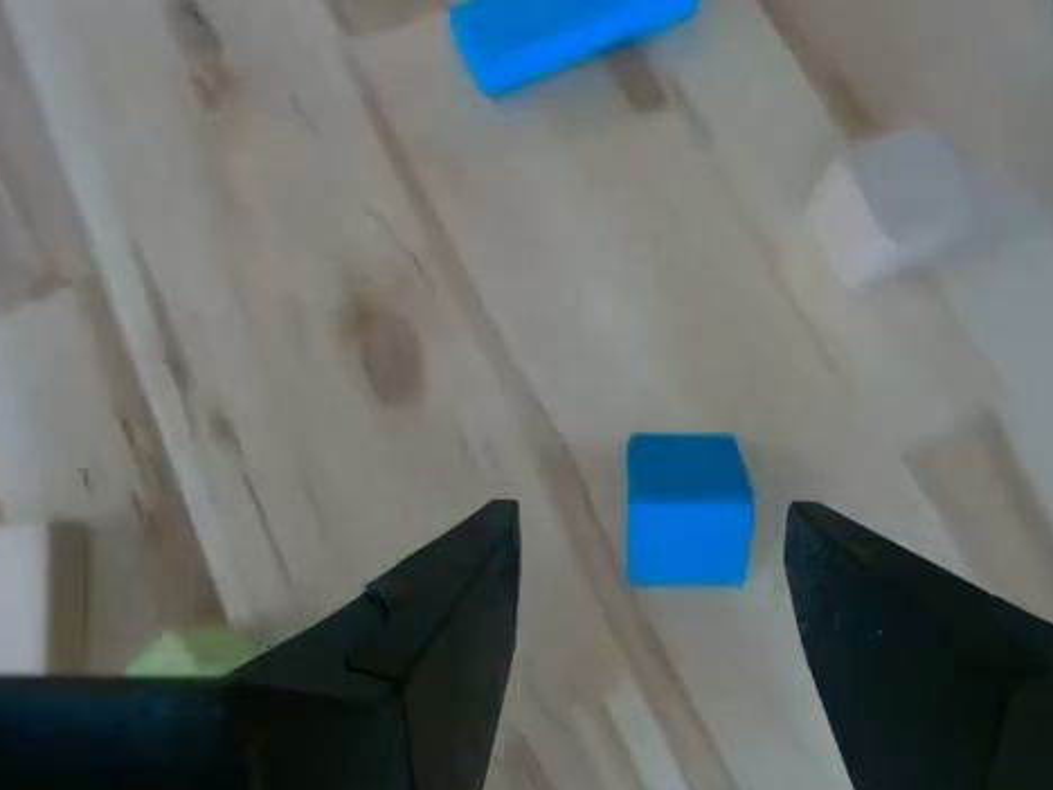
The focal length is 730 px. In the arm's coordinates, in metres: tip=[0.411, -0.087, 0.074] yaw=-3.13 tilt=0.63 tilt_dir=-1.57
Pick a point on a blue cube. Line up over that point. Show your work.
Blue cube: pixel (687, 507)
Going straight down, the gripper lands at: (639, 573)
Gap right in the image ≈ 0.011 m
Gap up in the image ≈ 0.016 m
Image right, in the arm's axes = (cos(yaw), sin(yaw)) = (cos(-3.13), sin(-3.13)) = (-1.000, -0.012)
Image up, in the arm's axes = (-sin(yaw), cos(yaw)) = (0.012, -1.000)
Move = gap right * image right + gap up * image up = 0.011 * (-1.000, -0.012) + 0.016 * (0.012, -1.000) = (-0.011, -0.016) m
Target = tip + move = (0.411, -0.087) + (-0.011, -0.016) = (0.400, -0.103) m
Distance to move = sqrt((-0.011)^2 + (-0.016)^2) = 0.019 m
Lined up before the move (within 0.02 m)? 0.019 < 0.02, so yes
